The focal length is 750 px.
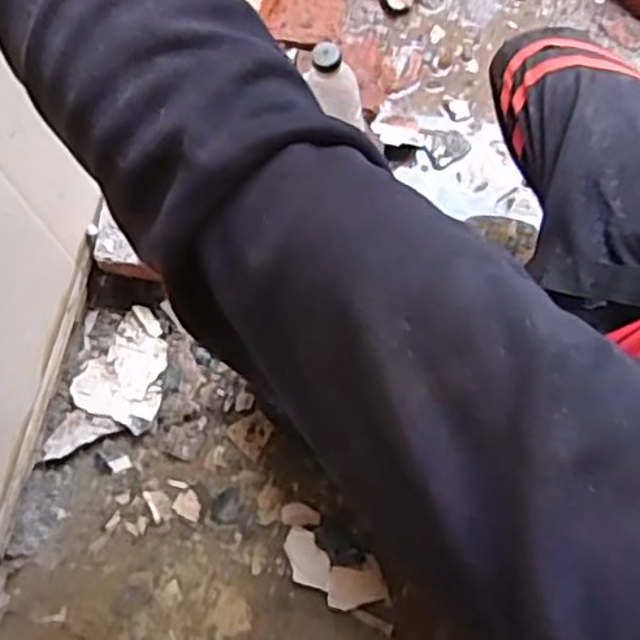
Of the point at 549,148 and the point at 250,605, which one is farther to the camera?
the point at 250,605

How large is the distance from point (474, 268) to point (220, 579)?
2.164 ft

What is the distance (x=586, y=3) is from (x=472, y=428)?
0.98 m

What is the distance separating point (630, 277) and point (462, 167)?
0.37 metres

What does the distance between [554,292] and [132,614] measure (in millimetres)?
510

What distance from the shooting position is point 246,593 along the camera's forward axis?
0.77m

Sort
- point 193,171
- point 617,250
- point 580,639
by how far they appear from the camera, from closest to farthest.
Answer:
point 580,639 < point 193,171 < point 617,250

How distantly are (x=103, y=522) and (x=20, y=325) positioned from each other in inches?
9.33

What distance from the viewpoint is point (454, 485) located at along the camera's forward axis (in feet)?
0.57

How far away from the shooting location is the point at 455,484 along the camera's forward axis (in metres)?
0.17

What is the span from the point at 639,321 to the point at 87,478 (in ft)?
1.84

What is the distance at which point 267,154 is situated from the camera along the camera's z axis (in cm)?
21.2

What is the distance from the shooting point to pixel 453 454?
0.17 meters

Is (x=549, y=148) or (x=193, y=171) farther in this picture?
(x=549, y=148)

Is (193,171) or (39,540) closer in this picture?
(193,171)

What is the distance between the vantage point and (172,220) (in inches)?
8.59

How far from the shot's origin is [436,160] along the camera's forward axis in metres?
0.91

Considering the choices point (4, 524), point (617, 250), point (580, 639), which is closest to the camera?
point (580, 639)

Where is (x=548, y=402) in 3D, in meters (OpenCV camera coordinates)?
(0.048, 0.017, 0.164)

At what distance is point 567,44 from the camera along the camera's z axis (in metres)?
0.67

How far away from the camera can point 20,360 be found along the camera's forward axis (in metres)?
0.69

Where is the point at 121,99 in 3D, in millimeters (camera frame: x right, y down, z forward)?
(-59, -65, 214)

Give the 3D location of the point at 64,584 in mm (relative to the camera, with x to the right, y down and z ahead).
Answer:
(-257, 262, 766)
